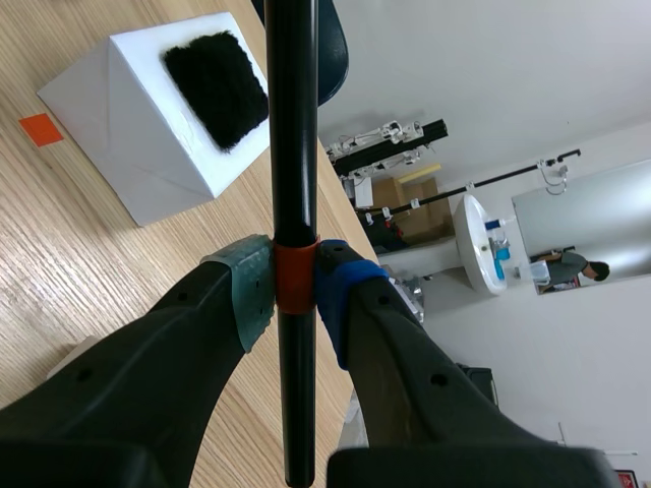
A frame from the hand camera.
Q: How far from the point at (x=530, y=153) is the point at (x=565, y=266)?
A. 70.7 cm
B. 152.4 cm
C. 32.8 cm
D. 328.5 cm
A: A
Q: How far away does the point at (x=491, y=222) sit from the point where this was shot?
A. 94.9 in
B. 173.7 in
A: A
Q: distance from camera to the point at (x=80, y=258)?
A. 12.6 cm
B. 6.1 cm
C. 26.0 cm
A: C
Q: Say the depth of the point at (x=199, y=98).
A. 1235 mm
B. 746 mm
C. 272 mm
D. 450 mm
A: C
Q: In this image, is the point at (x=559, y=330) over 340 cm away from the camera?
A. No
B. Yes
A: A
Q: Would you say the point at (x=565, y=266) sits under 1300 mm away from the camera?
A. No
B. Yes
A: A
